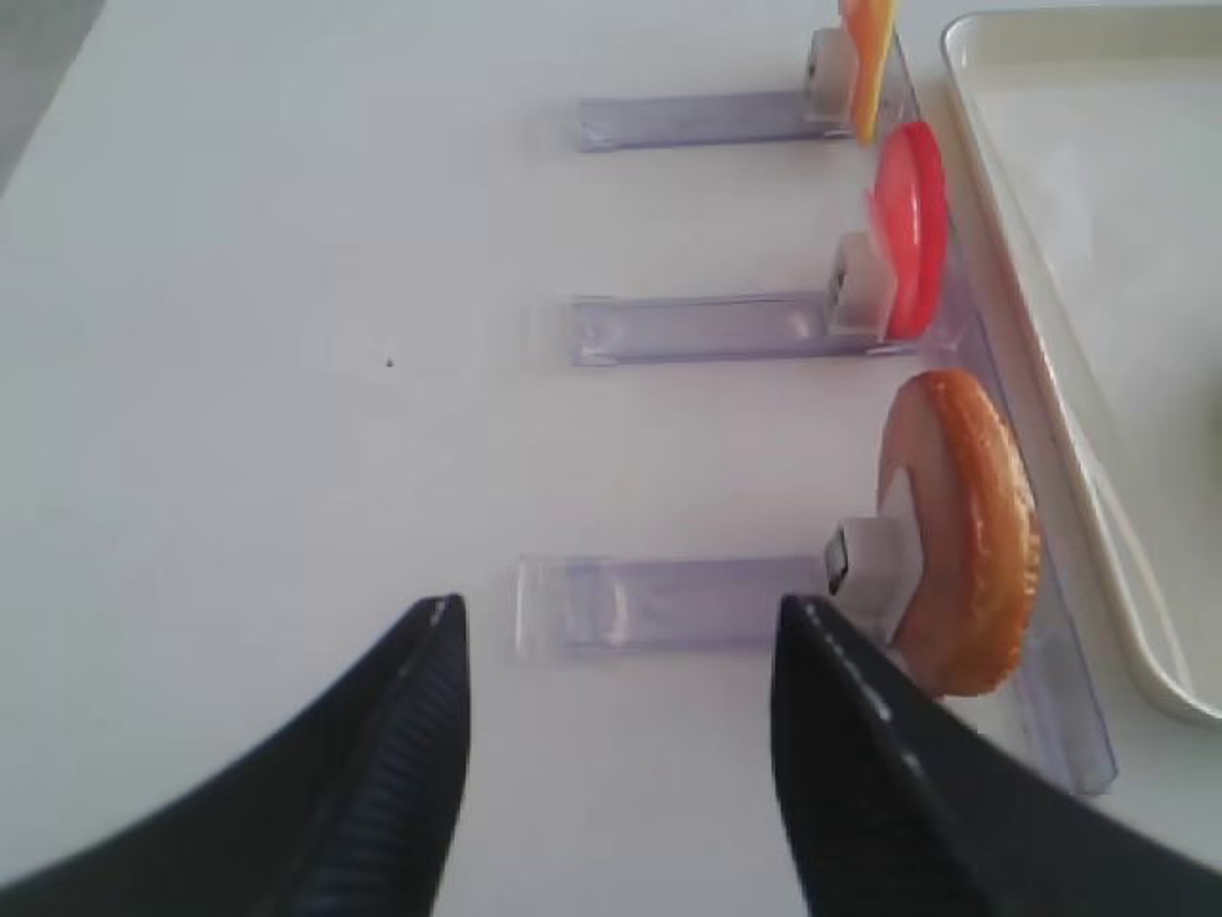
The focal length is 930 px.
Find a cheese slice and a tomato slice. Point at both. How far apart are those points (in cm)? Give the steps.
Cheese slice: at (869, 37), depth ≈ 41.0 cm
Tomato slice: at (913, 230), depth ≈ 33.8 cm
Offset in the image plane ≈ 9.8 cm
Depth offset = 41.0 − 33.8 = 7.2 cm
Straight-line distance = √(offset in the image plane² + depth offset²) = √(9.8² + 7.2²) = 12.2 cm
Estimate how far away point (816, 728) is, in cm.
9.7
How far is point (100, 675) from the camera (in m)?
0.33
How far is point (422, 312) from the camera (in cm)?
41.7
